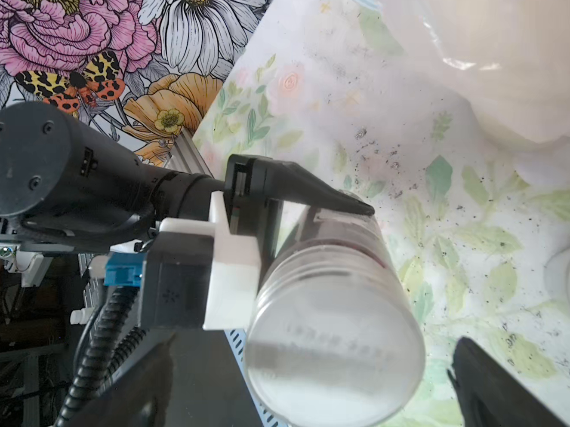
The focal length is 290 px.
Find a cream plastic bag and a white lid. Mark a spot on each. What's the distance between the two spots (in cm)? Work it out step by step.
Cream plastic bag: at (569, 19), depth ≈ 9.8 cm
White lid: at (334, 353), depth ≈ 9.8 cm
Gap in the image plane ≈ 13.3 cm
Depth gap = 9.8 - 9.8 = 0.0 cm
Distance = √(gap in the image plane² + depth gap²) = √(13.3² + 0.0²) = 13.3 cm
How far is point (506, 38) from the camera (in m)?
0.113
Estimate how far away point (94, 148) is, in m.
0.161
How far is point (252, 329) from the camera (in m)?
0.100
